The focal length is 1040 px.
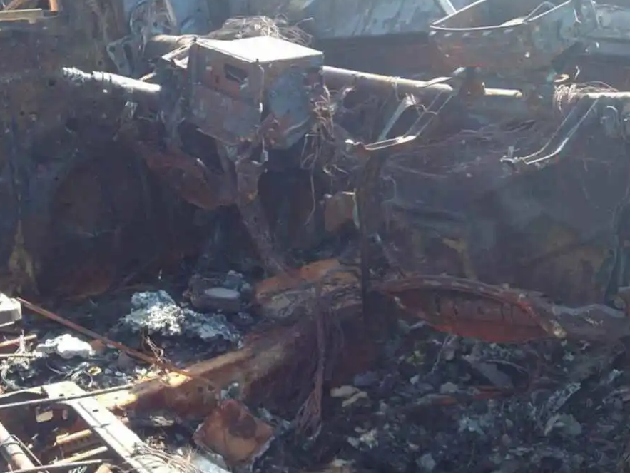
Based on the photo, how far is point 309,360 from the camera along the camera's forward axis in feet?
11.0

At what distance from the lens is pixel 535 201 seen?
9.78ft

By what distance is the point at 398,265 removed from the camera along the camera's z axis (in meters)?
3.21

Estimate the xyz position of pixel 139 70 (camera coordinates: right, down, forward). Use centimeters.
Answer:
(-68, -63, 404)

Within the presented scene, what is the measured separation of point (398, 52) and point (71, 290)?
5.04 ft

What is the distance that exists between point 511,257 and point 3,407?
58.4 inches

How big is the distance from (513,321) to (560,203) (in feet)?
1.20

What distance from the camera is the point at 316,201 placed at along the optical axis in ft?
12.4

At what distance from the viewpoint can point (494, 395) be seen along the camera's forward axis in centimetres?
312

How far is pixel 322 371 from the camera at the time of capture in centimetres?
327

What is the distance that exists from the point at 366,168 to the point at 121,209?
1252 millimetres

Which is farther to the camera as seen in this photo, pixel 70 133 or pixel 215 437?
pixel 70 133

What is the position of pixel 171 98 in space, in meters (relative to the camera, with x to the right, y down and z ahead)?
(-0.52, -0.50, 3.80)

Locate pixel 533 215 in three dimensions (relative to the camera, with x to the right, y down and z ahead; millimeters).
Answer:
(618, -58, 2985)

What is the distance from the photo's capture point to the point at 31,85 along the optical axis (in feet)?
12.6

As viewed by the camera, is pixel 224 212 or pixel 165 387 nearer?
pixel 165 387

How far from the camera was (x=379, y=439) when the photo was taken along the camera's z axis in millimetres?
3039

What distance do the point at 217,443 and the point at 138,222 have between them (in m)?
1.39

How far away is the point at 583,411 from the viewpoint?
295 centimetres

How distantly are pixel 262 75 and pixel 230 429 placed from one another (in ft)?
3.70

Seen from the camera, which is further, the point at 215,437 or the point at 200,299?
the point at 200,299
